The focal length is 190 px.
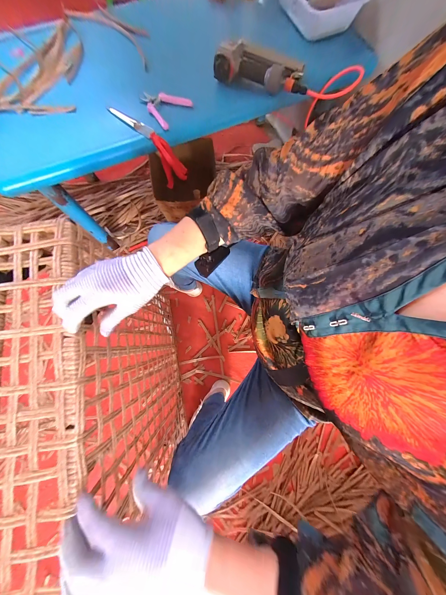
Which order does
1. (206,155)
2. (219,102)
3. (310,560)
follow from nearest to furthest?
(310,560) → (219,102) → (206,155)

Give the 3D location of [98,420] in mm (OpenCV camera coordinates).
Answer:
(-196, 194, 295)

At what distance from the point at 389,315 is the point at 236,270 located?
1.128ft

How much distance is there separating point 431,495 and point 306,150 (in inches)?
14.19

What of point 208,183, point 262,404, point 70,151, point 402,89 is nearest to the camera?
point 402,89

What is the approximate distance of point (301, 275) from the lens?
0.777 feet

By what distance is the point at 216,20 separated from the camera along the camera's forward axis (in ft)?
2.180

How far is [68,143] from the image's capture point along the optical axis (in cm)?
53.5

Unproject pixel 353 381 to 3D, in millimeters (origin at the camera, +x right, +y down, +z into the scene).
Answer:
(136, 88, 196)

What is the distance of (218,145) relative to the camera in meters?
1.102

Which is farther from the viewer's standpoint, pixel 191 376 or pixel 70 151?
pixel 191 376

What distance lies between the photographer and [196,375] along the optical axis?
884 mm

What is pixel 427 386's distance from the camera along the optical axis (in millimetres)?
146

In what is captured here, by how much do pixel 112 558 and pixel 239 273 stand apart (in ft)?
1.515

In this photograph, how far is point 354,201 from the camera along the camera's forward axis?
183mm

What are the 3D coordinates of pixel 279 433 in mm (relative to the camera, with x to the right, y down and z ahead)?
(124, 297, 408)

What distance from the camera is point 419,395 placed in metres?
0.152

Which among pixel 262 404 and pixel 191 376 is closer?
pixel 262 404

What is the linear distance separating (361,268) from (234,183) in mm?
208

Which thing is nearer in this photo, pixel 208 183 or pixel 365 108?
pixel 365 108

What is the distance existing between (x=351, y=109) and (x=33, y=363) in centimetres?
48.0

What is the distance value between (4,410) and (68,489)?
0.449 ft

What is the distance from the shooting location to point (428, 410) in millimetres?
149
